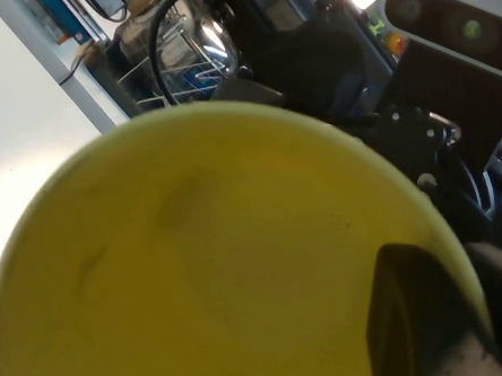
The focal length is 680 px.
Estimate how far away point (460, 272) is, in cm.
10.0
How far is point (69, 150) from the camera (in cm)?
80.4
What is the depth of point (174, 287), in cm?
16.3
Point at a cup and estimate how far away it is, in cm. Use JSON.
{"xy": [197, 264], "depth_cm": 16.4}
